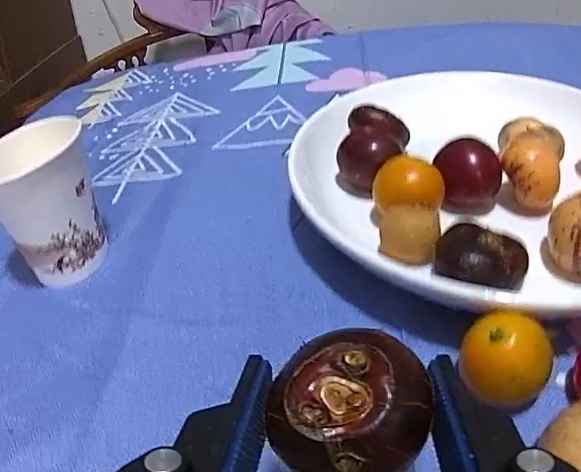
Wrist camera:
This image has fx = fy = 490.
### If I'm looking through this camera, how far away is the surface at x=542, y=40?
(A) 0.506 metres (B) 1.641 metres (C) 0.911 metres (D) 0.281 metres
A

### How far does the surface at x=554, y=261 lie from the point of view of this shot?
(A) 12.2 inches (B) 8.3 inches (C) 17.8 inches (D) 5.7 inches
B

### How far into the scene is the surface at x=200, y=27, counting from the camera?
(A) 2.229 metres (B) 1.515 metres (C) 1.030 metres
C

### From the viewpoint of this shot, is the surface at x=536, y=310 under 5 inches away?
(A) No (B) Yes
A

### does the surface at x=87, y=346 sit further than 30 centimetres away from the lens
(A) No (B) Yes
A

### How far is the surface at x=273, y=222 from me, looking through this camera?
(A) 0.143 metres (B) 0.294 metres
B

